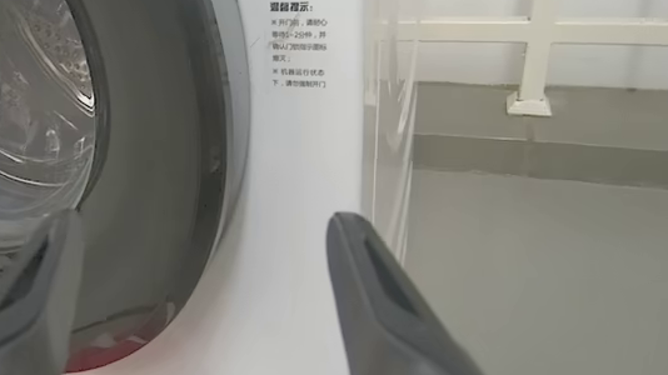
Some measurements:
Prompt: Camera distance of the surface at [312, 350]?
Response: 15.8in

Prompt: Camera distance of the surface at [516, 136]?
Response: 42.3in

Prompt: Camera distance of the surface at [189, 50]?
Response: 10.8in

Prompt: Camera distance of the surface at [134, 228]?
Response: 13.3in

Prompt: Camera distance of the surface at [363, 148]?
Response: 13.3in

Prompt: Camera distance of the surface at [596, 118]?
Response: 44.4in

